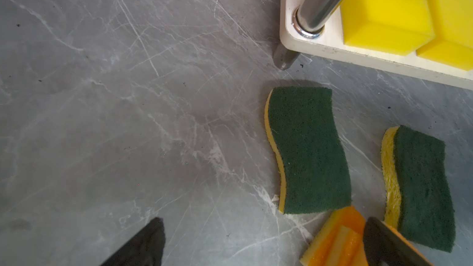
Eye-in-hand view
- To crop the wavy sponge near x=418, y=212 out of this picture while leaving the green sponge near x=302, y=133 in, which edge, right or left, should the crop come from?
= right
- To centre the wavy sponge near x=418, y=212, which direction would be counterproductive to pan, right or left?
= left
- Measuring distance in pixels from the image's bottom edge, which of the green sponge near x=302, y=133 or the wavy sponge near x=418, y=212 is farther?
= the green sponge
